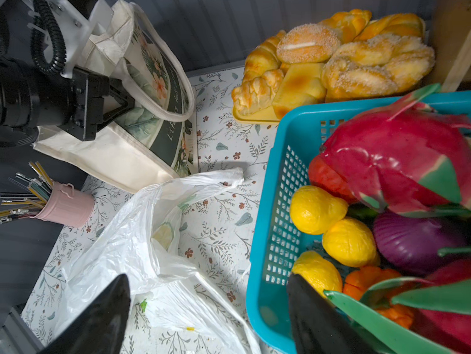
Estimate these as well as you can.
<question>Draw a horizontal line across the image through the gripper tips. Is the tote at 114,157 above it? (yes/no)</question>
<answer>yes</answer>
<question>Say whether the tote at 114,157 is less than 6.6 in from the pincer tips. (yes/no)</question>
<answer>no</answer>
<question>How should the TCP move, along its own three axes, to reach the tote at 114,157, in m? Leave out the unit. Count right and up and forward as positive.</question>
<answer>-0.143, -0.050, 0.235</answer>
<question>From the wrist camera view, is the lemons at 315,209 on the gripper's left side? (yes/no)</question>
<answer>no</answer>
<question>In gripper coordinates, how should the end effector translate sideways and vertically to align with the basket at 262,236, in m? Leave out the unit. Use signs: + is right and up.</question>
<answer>0.063, -0.093</answer>
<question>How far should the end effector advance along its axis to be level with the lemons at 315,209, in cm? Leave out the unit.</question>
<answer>13.8</answer>
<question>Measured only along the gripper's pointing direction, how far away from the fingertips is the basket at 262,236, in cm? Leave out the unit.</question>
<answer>12.2</answer>
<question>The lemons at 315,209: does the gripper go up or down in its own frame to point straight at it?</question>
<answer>down</answer>
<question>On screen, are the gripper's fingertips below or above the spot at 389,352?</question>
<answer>above</answer>
